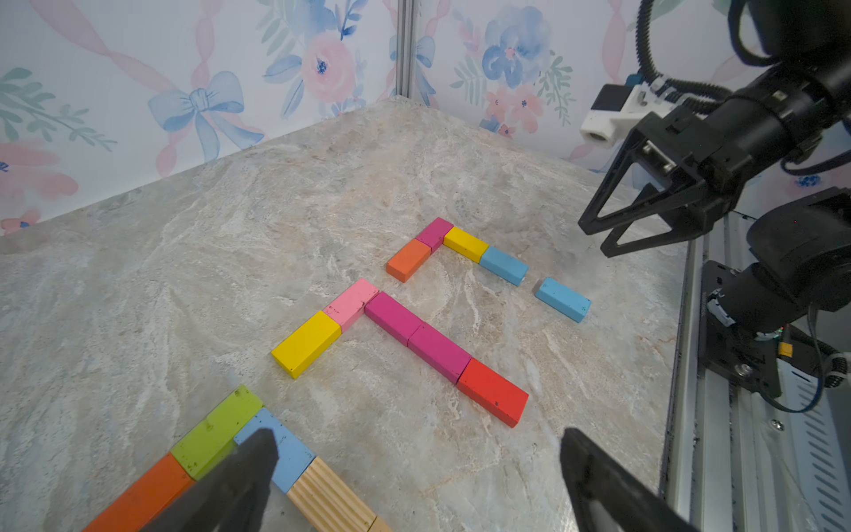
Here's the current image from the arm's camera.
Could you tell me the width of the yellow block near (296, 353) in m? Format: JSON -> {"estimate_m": 0.034}
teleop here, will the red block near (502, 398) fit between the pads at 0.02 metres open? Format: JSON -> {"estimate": false}
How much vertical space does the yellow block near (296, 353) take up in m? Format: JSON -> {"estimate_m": 0.015}
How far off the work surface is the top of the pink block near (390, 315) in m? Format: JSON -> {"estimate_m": 0.016}
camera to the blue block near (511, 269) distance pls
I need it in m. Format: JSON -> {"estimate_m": 0.383}
